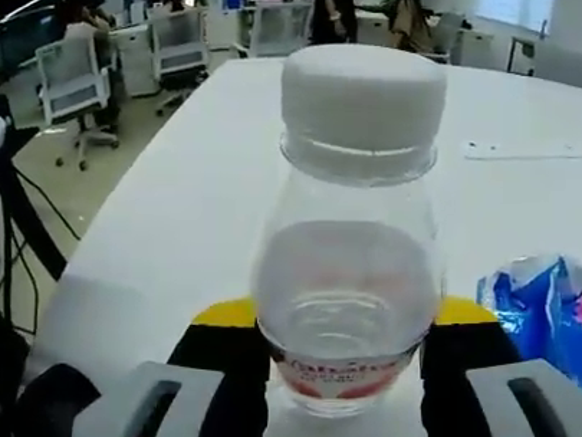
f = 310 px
Question: How far from the camera would you say the point at (518, 112) is in metres?
Answer: Along the camera's viewing axis, the point at (518, 112) is 0.476 metres out.

Question: How far does the red-printed label seen at (339, 377) lie from the point of view of this shot in metres?
Answer: In this image, the depth of the red-printed label seen at (339, 377) is roughly 0.082 metres.

Question: Could you estimate how far the point at (407, 260) is from the camera in metres?
Answer: The z-distance from the camera to the point at (407, 260) is 0.067 metres.

Question: Would the point at (260, 30) be farther from the viewpoint than the point at (372, 190)?
Answer: Yes.

